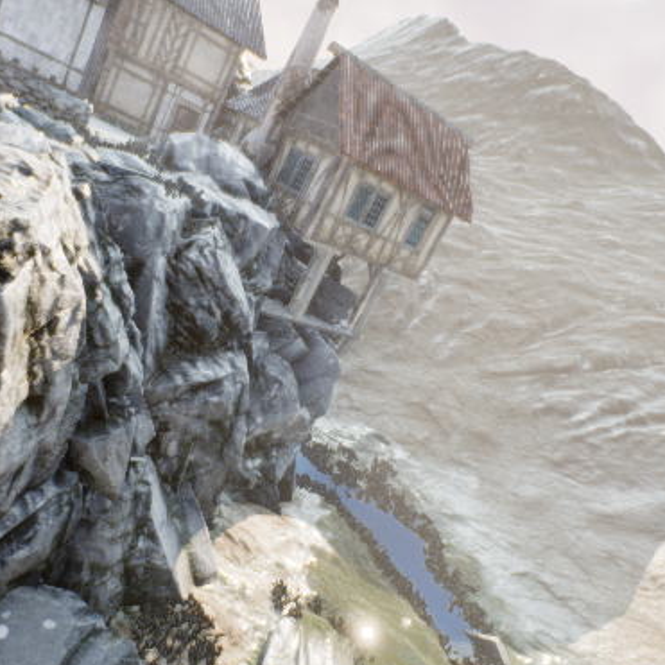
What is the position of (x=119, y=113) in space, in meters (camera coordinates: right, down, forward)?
(-9.87, -10.07, 25.45)

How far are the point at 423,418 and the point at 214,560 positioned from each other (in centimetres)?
2313

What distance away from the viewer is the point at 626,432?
3746 cm

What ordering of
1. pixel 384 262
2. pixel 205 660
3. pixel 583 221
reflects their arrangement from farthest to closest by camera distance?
pixel 583 221
pixel 384 262
pixel 205 660

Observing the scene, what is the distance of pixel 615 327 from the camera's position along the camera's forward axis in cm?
5082

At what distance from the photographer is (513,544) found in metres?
27.6

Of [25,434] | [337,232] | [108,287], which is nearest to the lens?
[25,434]

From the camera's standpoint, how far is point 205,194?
1545 cm

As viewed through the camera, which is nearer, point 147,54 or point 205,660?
point 205,660

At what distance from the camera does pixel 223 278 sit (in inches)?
555

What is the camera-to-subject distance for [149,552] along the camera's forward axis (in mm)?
11167

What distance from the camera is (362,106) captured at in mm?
19764

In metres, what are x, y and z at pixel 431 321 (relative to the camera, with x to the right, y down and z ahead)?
(7.41, -0.88, 45.35)

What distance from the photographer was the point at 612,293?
58206 mm

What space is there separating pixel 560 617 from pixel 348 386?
1709 centimetres

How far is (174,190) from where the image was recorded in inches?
502

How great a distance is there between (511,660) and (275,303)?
48.8ft

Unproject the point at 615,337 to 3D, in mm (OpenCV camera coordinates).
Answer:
(22897, 383, 49351)

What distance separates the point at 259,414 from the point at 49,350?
10.5 metres

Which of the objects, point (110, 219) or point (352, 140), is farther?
point (352, 140)

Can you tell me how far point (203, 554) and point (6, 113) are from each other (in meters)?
10.7

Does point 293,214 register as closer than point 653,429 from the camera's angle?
Yes

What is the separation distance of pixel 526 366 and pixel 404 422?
44.2 feet
